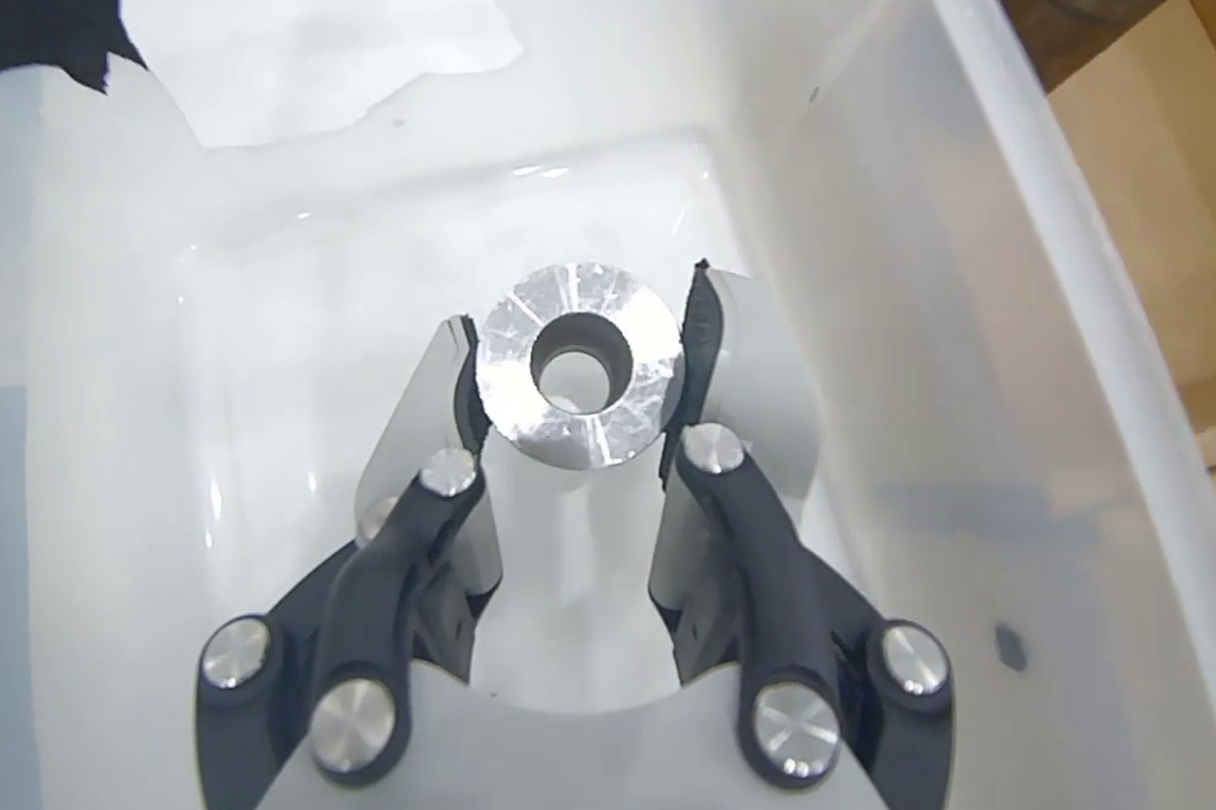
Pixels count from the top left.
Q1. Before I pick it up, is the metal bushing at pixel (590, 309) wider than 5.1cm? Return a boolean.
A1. False

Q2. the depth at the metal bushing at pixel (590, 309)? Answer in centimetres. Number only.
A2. 11.3

